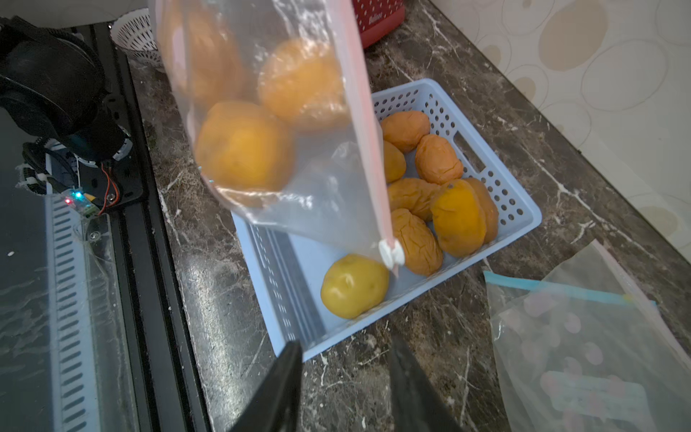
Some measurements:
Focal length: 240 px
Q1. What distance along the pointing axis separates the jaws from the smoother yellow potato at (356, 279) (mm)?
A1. 153 mm more.

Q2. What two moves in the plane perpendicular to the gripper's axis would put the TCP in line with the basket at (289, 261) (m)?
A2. Shift 0.08 m left and 0.11 m down.

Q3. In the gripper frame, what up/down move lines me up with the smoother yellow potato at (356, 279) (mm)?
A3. Go 97 mm down.

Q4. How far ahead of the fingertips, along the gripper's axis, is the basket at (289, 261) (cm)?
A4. I'd say 20 cm.

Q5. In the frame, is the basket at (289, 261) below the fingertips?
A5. No.

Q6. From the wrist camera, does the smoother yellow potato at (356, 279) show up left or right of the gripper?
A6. The answer is right.

